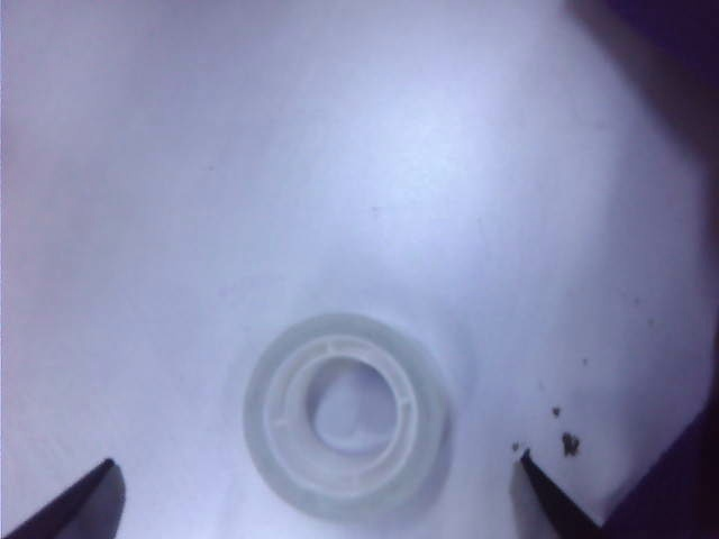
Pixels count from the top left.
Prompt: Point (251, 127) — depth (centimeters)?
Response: 15.3 centimeters

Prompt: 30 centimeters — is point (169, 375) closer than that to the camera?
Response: yes

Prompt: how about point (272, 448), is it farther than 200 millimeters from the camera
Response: no

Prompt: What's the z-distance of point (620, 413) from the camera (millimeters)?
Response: 122 millimeters

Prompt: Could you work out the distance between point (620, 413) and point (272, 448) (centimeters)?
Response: 8.9 centimeters

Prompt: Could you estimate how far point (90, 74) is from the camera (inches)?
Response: 6.6 inches

